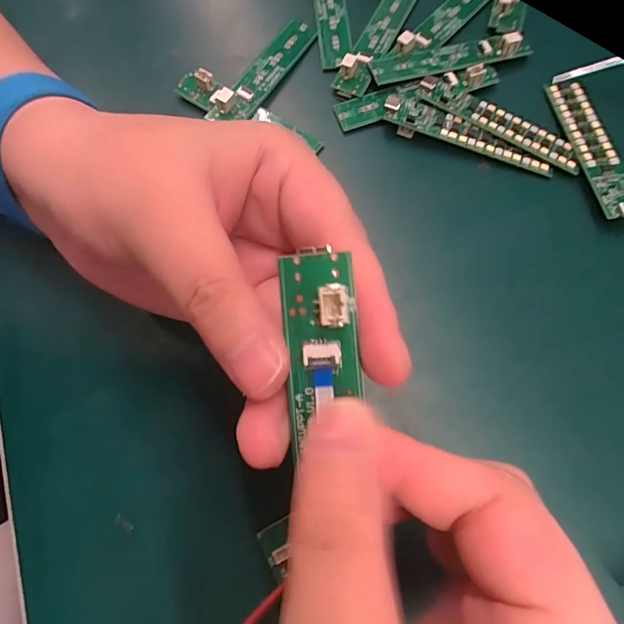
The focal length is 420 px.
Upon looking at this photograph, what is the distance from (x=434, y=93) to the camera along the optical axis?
8.02 inches

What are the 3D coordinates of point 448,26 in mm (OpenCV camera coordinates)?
(72, -151, 224)

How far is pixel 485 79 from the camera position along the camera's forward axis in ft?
0.693

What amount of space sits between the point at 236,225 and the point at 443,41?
0.582ft

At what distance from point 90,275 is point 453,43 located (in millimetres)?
210

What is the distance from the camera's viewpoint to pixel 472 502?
89mm

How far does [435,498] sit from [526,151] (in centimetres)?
17.3

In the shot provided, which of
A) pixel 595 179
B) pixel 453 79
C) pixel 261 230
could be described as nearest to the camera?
pixel 261 230

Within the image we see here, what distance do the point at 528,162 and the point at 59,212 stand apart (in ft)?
0.635

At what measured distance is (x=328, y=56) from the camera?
0.220 metres

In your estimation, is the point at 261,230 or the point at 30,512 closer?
the point at 261,230

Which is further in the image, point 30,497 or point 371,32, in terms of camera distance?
point 371,32

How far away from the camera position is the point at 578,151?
0.195m

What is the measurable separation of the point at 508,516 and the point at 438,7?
0.249 meters

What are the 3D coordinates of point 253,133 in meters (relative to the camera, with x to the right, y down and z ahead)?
(-0.016, -0.049, 0.115)

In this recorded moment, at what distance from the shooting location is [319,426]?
0.287ft

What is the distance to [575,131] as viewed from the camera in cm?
20.0

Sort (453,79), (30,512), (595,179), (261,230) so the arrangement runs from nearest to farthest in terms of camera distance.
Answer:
(261,230), (30,512), (595,179), (453,79)

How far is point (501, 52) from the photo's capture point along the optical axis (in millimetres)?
213

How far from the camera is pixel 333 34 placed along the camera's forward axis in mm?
224

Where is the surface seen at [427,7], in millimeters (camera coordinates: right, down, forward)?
(63, -165, 230)

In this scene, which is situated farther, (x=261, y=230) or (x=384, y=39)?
(x=384, y=39)
